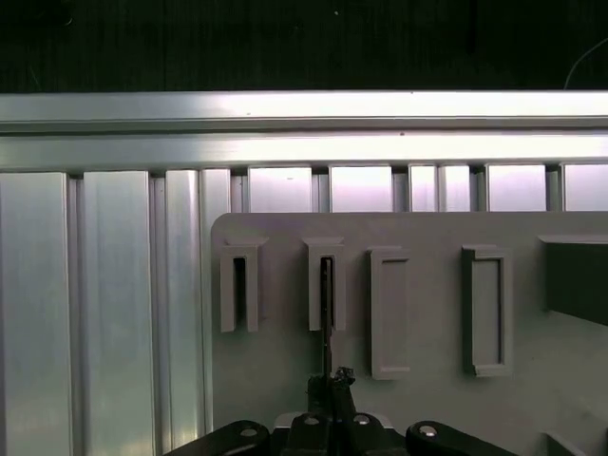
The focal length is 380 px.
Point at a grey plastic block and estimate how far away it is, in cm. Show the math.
Position in the image: (486, 263)
Opposite edges: (487, 245), (487, 376)
Size in the image = 376 - 245 = 131 px
Real size: about 6.0 cm
Depth = focal length * real size / size in the image = 380 * 6.0 / 131 = 17.4 cm
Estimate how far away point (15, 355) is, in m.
0.178
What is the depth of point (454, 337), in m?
0.181
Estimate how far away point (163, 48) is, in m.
0.959
